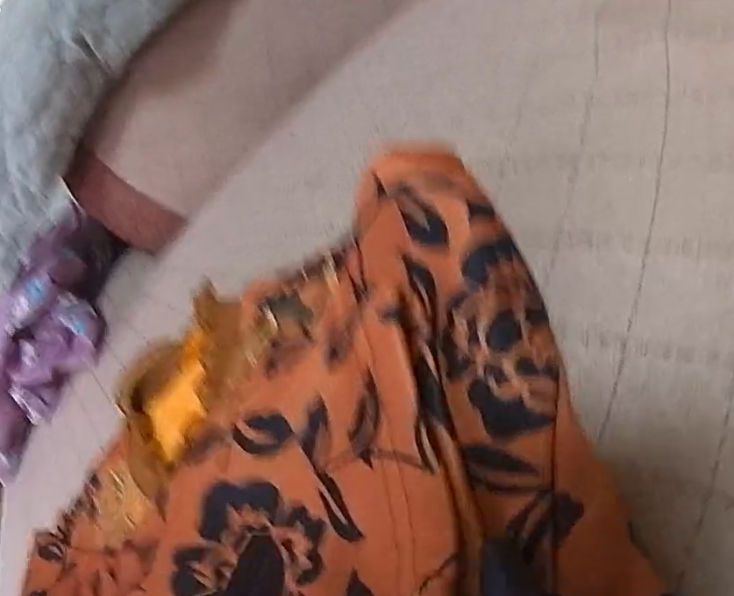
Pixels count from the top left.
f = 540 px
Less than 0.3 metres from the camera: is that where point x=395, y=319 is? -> Yep
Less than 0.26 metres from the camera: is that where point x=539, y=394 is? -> Yep
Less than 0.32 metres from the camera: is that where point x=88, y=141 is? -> Nope
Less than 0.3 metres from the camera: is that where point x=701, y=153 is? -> Yep
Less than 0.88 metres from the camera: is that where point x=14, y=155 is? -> Yep
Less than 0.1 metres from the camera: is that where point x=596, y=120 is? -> Nope
